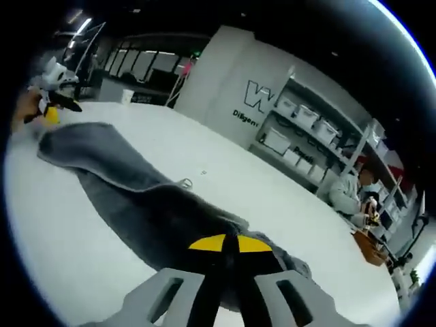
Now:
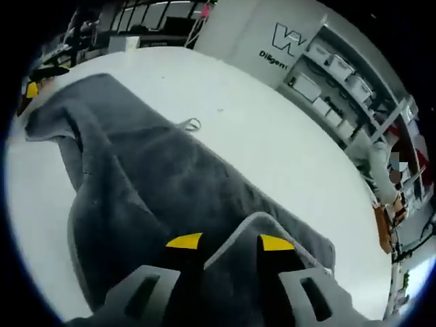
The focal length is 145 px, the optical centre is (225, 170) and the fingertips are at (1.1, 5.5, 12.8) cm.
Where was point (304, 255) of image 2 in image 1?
[281, 258]
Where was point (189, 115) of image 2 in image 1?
[182, 175]
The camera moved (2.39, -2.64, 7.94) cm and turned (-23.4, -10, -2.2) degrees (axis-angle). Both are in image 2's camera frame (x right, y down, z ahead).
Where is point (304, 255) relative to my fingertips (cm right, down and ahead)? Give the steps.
In image 1: (281, 258)
Lens distortion: too large to triangulate
Estimated depth ~ 15.1 cm
Right of the camera ~ 10.7 cm
Down from the camera ~ 11.6 cm
From the fingertips = (right, down, depth) - fingertips = (10.7, 11.6, 15.1) - (1.1, 5.5, 12.8) = (9.6, 6.1, 2.3) cm
If I closed now, would that point be between the fingertips? no
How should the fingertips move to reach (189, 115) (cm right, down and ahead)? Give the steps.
In image 1: (182, 175)
Lens distortion: small
Without the rotation = (182, 175) rotated by (23.4, 10, 2.2) degrees = (208, 113)
Parallax in x = 208 - 189 = 19 px
Pixels from centre = 208 - 225 = -17 px
Depth = (focal length * move right - pixels from centre * move ahead) / parallax = (145 * 2.39 - (-17) * 7.94) / 19 = (346.55 - (-134.98)) / 19 = 481.53 / 19 = 25.3 cm
Right of the camera ~ -6.8 cm
Down from the camera ~ -10.3 cm
From the fingertips = (right, down, depth) - fingertips = (-6.8, -10.3, 25.3) - (1.1, 5.5, 12.8) = (-7.9, -15.8, 12.5) cm
If I closed now, would that point be between the fingertips? no
